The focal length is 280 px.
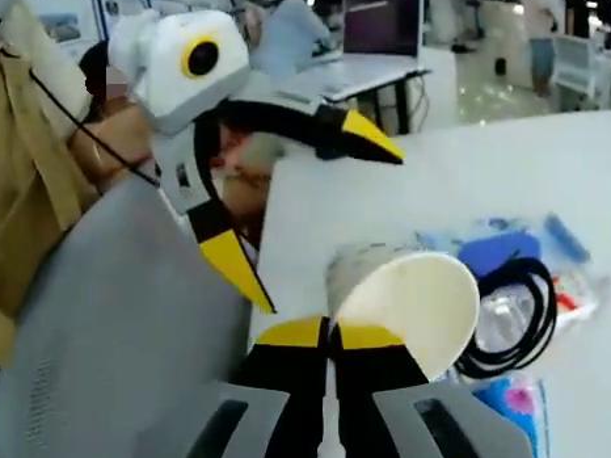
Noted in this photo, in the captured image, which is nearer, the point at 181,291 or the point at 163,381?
the point at 163,381

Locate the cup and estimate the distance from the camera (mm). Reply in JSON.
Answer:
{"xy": [412, 302], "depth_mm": 108}

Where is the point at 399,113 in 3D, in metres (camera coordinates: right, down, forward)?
(0.290, -0.356, 0.777)

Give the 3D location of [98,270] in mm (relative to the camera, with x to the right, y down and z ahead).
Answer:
(-187, 44, 199)

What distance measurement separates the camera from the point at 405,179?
17.21 inches

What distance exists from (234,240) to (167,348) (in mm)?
173

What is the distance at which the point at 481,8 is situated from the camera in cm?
288.1

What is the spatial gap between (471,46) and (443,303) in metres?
5.597

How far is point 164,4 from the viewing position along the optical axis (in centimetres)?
167.1

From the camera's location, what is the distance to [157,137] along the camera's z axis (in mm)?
157

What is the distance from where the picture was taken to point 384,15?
521 millimetres

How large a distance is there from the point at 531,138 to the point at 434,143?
242 millimetres

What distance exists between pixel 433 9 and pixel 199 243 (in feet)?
18.610

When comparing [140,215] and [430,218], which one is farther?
[430,218]

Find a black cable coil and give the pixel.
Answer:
(513, 319)

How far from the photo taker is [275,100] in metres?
0.176

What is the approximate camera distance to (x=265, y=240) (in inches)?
15.91

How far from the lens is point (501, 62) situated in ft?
10.345

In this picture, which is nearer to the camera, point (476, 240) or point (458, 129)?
point (476, 240)
